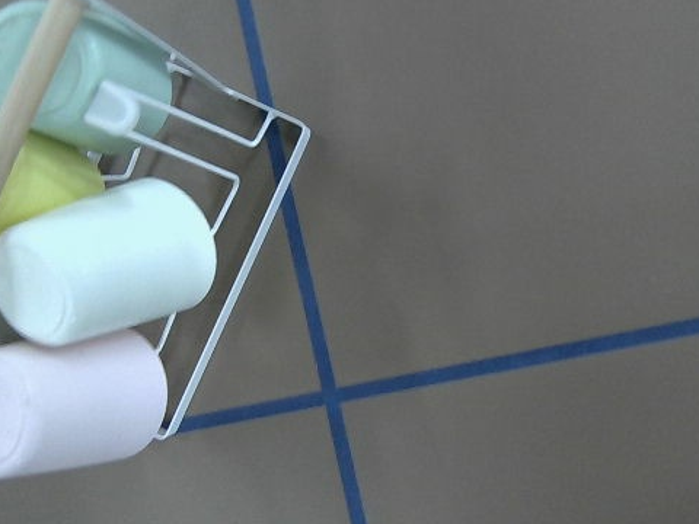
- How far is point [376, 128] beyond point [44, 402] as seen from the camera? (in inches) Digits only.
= 5.3
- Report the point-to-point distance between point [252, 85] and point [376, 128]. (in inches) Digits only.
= 3.5
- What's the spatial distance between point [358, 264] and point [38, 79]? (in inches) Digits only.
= 8.3
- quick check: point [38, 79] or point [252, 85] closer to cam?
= point [38, 79]
